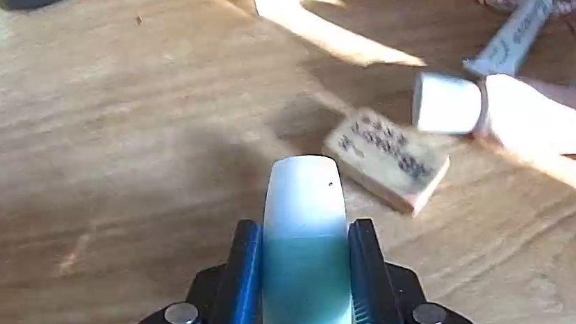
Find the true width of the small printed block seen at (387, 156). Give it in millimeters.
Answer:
Somewhere near 27 mm.
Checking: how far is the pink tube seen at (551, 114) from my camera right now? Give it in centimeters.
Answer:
Its depth is about 14.3 cm.
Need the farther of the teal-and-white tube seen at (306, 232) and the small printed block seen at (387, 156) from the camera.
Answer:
It's the small printed block.
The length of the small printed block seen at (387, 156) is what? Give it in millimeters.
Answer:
Roughly 40 mm.
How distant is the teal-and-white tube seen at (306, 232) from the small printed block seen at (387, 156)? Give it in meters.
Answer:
Around 0.045 m, point to point.
